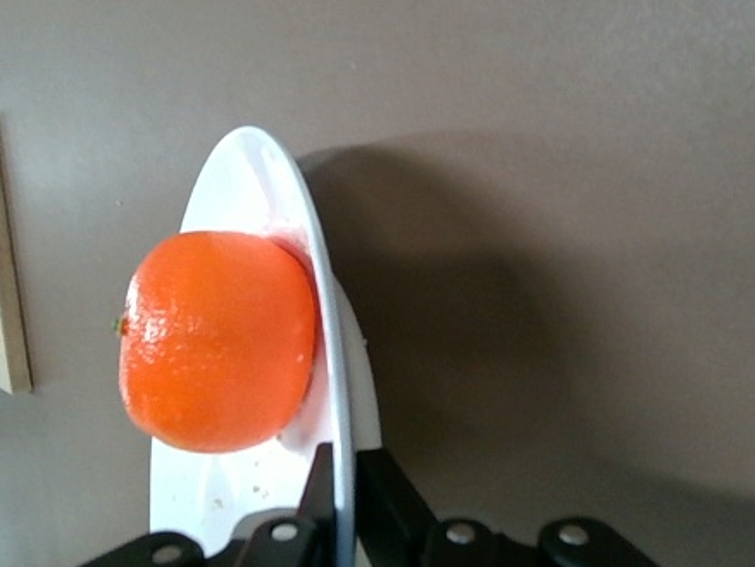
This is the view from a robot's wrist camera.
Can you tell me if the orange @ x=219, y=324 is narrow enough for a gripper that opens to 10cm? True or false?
true
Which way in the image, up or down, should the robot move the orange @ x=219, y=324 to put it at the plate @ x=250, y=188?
up
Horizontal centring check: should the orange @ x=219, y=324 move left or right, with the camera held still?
right
